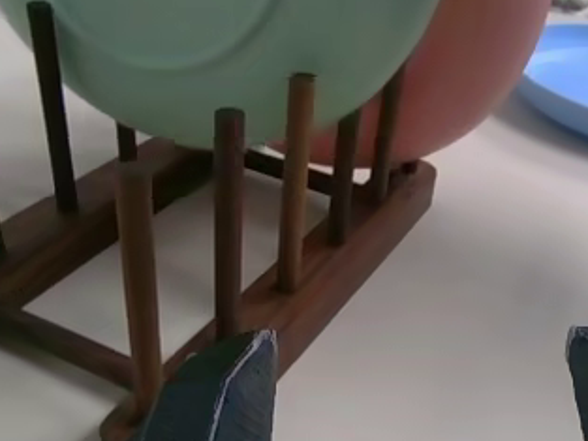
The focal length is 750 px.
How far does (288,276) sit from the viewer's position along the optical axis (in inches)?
9.91

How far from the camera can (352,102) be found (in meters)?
0.23

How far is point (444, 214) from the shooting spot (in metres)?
0.35

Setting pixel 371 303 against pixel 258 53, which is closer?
pixel 258 53

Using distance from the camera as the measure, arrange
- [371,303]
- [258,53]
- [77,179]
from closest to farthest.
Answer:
1. [258,53]
2. [371,303]
3. [77,179]

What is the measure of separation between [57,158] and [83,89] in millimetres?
27

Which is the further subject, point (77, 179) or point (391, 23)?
point (77, 179)

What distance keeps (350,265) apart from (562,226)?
0.416 ft

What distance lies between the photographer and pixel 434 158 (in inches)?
15.74

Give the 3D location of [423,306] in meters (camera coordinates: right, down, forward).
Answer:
(0.051, 0.034, 0.286)

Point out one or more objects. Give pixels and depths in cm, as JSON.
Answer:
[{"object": "pink plate", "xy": [500, 10], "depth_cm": 26.4}]

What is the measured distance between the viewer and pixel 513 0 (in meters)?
0.26

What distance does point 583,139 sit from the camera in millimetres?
440

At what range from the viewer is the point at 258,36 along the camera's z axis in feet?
0.75

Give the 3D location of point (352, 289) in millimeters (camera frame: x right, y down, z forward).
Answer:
(23, 27, 287)

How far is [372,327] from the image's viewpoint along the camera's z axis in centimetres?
27.3

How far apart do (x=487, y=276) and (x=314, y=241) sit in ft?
0.26

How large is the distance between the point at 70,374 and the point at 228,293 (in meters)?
0.07
